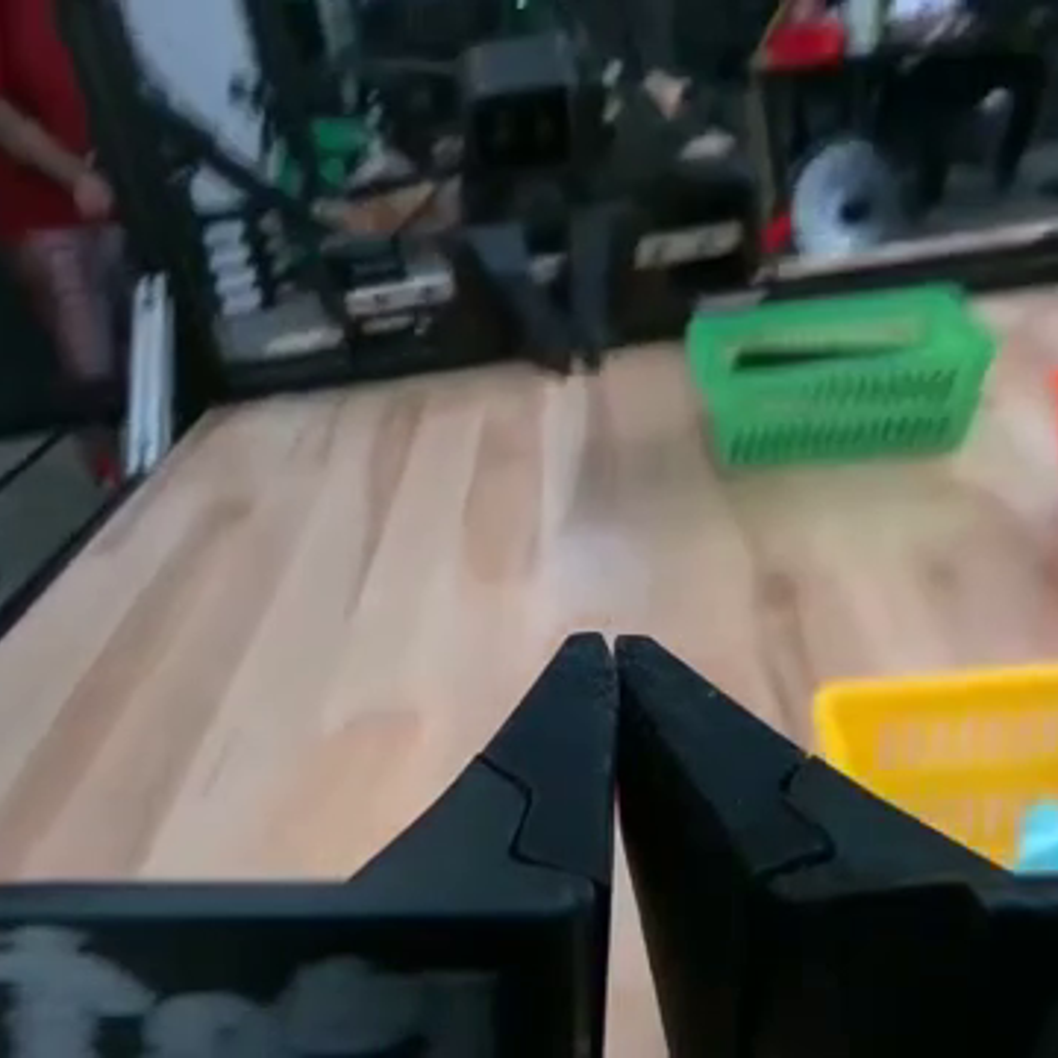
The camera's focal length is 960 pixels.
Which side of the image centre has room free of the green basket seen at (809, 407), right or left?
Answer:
left
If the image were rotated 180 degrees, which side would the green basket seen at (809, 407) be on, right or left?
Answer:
left
